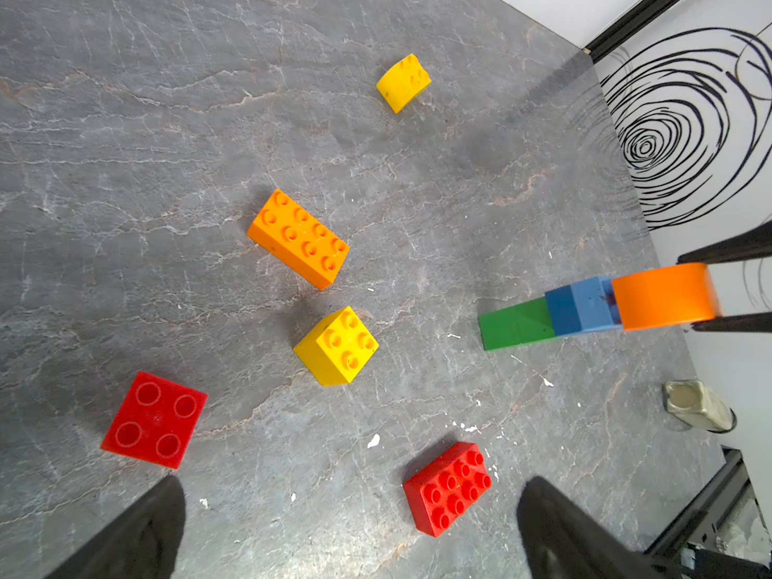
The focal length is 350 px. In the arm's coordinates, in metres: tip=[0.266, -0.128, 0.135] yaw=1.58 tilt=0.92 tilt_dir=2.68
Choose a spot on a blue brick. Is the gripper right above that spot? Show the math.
Blue brick: pixel (560, 301)
Spot straight below the gripper: (240, 449)
Error right in the image ≈ 0.197 m
Error up in the image ≈ 0.090 m
Image right, in the arm's axes = (cos(yaw), sin(yaw)) = (cos(1.58), sin(1.58)) = (-0.009, 1.000)
Image up, in the arm's axes = (-sin(yaw), cos(yaw)) = (-1.000, -0.009)
Move = error right * image right + error up * image up = 0.197 * (-0.009, 1.000) + 0.090 * (-1.000, -0.009) = (-0.092, 0.196) m
New position = tip + move = (0.266, -0.128) + (-0.092, 0.196) = (0.174, 0.068) m
Length of the move = sqrt((-0.092)^2 + 0.196^2) = 0.217 m
Lined up (within 0.02 m)? 0.217 >= 0.02, so no
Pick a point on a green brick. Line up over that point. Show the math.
Green brick: pixel (519, 324)
Spot straight below the gripper: (240, 449)
Error right in the image ≈ 0.208 m
Error up in the image ≈ 0.083 m
Image right, in the arm's axes = (cos(yaw), sin(yaw)) = (cos(1.58), sin(1.58)) = (-0.009, 1.000)
Image up, in the arm's axes = (-sin(yaw), cos(yaw)) = (-1.000, -0.009)
Move = error right * image right + error up * image up = 0.208 * (-0.009, 1.000) + 0.083 * (-1.000, -0.009) = (-0.085, 0.207) m
New position = tip + move = (0.266, -0.128) + (-0.085, 0.207) = (0.181, 0.079) m
Length of the move = sqrt((-0.085)^2 + 0.207^2) = 0.224 m
Lined up already (within 0.02 m)? 0.224 >= 0.02, so no
